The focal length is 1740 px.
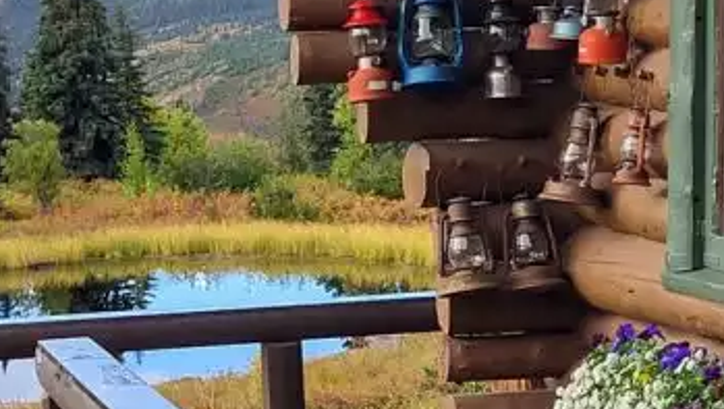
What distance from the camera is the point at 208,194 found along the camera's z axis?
3158 cm

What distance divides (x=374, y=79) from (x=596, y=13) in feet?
2.31

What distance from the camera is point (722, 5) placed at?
15.9ft

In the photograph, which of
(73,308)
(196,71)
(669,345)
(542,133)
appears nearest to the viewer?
(669,345)

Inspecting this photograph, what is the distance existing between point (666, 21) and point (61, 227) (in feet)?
84.5

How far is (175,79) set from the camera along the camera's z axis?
167 feet

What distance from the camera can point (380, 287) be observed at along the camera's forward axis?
2787cm

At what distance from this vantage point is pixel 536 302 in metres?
5.89

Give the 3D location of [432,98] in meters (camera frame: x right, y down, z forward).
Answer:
(0.23, -0.35, 5.70)

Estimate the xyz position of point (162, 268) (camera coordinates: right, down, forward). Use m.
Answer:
(-3.37, 1.10, 29.37)

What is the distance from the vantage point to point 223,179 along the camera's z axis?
3216cm

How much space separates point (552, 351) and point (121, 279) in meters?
23.3

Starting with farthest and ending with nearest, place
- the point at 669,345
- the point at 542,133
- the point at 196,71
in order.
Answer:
the point at 196,71
the point at 542,133
the point at 669,345

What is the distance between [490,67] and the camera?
18.6ft

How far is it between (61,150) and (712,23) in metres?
27.9

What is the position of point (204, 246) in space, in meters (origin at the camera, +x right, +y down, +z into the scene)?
(-2.72, 0.72, 29.95)

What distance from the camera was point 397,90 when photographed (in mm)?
5588

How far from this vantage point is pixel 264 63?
49338 millimetres

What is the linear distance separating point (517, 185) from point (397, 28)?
0.68 m

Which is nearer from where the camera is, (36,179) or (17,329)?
(17,329)

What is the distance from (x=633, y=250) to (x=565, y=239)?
42 centimetres

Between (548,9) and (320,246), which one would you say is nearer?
(548,9)

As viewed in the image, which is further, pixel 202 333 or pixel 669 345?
pixel 202 333
